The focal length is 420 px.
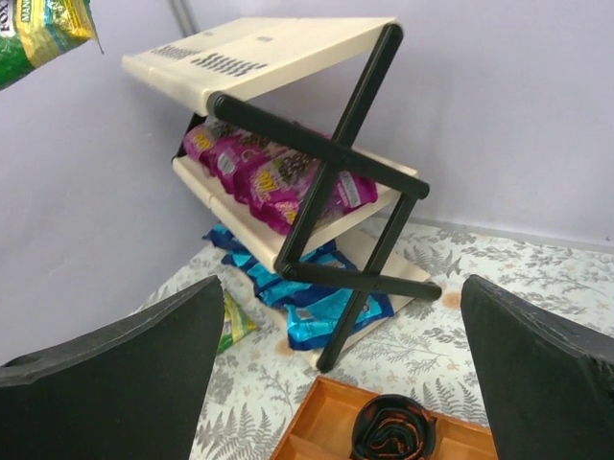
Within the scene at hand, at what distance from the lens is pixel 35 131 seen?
74.6cm

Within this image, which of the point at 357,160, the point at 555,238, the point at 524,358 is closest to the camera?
the point at 524,358

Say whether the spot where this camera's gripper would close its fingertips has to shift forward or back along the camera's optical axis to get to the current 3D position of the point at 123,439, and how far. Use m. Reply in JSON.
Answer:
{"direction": "back", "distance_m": 0.063}

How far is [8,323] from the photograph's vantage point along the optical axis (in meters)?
0.762

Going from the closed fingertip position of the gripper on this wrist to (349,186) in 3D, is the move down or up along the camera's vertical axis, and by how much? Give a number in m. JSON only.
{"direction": "up", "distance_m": 0.074}

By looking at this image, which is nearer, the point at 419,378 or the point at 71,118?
the point at 419,378

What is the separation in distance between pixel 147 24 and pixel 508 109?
71.0 cm

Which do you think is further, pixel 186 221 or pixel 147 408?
pixel 186 221

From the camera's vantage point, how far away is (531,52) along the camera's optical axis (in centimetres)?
57.3

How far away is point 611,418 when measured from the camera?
61 mm

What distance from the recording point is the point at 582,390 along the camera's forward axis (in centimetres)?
6.9

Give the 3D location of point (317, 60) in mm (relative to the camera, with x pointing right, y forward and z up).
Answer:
(12, 438, 178)

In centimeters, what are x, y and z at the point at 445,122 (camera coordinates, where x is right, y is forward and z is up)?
(24.6, 71.6, 19.1)

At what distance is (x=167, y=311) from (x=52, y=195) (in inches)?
31.36

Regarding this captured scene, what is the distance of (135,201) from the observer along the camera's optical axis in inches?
35.65

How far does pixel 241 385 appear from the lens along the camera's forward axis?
0.655m

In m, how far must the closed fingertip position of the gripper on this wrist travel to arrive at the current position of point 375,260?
0.446

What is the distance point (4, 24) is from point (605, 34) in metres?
0.639

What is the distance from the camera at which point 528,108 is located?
0.621m

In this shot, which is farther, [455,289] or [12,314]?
[12,314]

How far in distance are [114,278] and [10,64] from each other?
67.8 centimetres

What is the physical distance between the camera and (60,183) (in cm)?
78.9

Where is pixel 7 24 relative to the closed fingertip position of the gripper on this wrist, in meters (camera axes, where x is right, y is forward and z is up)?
(-0.200, 0.130, 0.150)

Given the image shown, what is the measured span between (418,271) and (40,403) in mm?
683

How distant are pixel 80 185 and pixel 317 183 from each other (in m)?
0.545

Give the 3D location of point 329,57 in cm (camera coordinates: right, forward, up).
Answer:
(2.5, 44.3, 18.5)

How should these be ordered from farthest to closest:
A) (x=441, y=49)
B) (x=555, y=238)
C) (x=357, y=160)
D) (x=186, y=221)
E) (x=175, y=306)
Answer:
(x=186, y=221), (x=555, y=238), (x=441, y=49), (x=357, y=160), (x=175, y=306)
